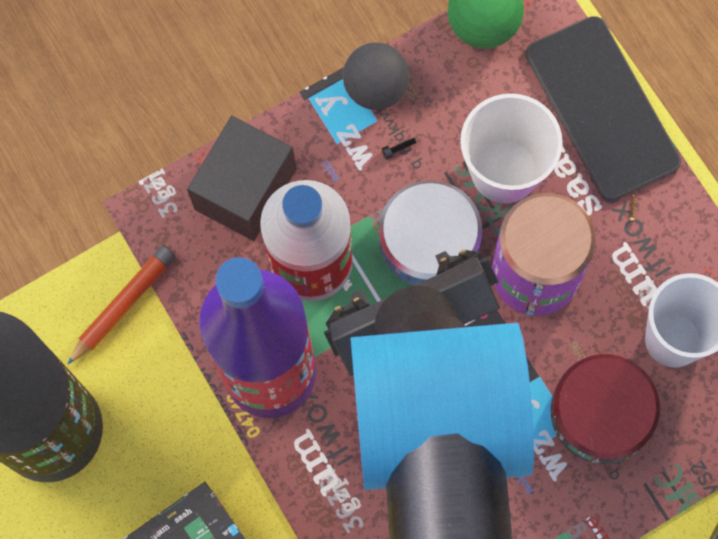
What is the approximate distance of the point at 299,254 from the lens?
49.66 inches

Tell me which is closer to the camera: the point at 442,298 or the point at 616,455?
the point at 442,298

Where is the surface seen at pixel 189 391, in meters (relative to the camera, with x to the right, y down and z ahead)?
(-0.139, 0.101, 1.361)

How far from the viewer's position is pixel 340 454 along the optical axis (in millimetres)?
1343

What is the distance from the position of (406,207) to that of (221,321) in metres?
0.271

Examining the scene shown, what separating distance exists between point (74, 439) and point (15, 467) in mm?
51

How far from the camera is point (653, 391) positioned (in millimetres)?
1317

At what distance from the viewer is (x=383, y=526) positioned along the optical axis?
132.7 centimetres

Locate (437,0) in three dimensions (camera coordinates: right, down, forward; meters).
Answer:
(0.114, -0.389, 2.391)

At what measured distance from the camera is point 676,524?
132.7cm

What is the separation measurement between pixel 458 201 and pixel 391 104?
4.07 inches

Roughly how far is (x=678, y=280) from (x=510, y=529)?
0.385m

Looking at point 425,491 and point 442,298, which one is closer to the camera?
point 425,491

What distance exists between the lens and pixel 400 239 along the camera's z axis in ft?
4.439

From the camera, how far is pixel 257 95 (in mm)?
2357

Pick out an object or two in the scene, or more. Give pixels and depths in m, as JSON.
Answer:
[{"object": "box", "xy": [241, 177], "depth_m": 1.344}]

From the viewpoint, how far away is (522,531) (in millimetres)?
1325
